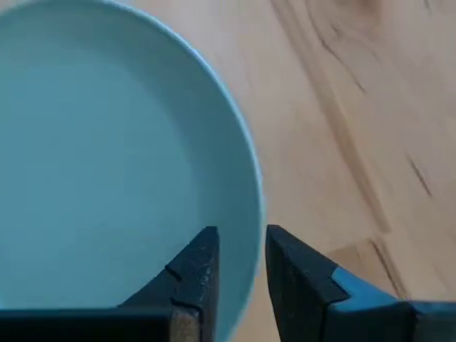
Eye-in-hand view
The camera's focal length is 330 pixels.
The TCP reaches the teal plate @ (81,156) after a tool-frame translation of 76 millimeters left, 10 millimeters up and 64 millimeters forward.
